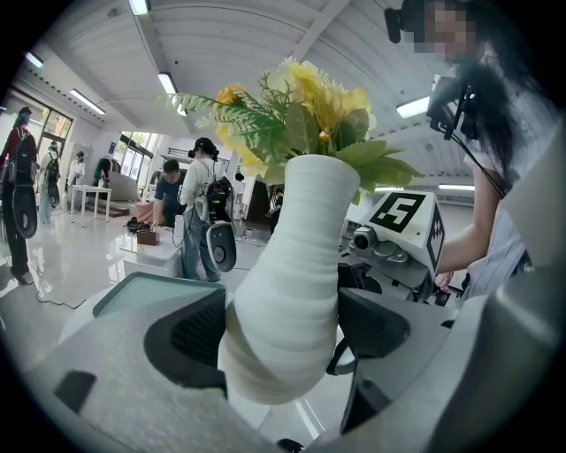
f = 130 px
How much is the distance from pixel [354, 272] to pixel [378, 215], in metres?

Roughly 0.078 m.

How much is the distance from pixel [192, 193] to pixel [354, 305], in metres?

Roughly 1.277 m.

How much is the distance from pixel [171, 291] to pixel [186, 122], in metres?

Roughly 3.981 m.

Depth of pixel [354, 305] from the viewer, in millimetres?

Roughly 68 mm.

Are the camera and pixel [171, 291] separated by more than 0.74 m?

No.

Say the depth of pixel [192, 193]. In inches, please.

Roughly 39.2 in.

